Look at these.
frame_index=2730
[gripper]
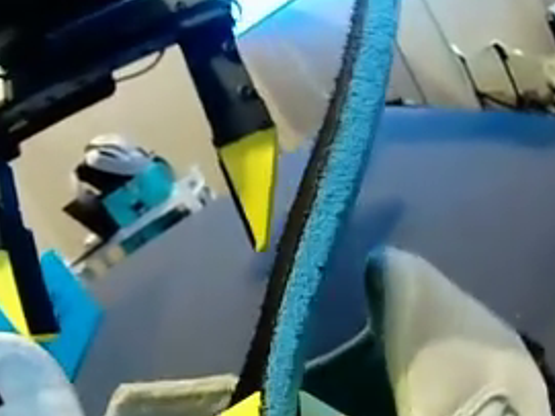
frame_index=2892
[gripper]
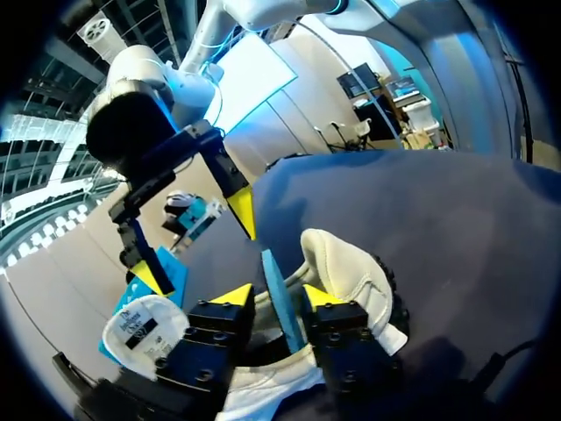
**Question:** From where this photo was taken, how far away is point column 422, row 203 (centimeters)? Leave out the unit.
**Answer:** 19.5

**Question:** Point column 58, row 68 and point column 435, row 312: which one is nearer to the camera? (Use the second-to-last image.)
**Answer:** point column 435, row 312

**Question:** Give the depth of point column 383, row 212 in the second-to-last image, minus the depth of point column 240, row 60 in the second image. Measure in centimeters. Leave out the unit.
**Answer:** -85.8

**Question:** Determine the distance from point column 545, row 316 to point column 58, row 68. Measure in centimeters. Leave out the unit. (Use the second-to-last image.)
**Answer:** 26.3

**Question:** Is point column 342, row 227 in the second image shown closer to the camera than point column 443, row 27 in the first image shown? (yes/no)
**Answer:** Yes.

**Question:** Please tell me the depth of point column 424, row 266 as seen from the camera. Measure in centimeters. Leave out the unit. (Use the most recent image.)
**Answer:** 14.1

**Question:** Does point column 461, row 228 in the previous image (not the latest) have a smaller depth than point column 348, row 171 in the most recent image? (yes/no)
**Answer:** Yes.

